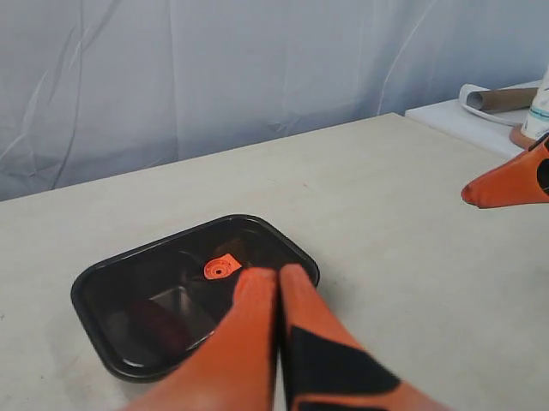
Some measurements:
Query: Tell me the distance from the camera to the spot at column 415, row 310.
Result: 50.4cm
Query: Find a cardboard roll and give the pixel. Answer can't see it if you can't see it.
Result: column 502, row 98
Query: Distance of the container located at column 189, row 295 from the lens? Answer can't see it if you can't see it.
Result: 48.5cm
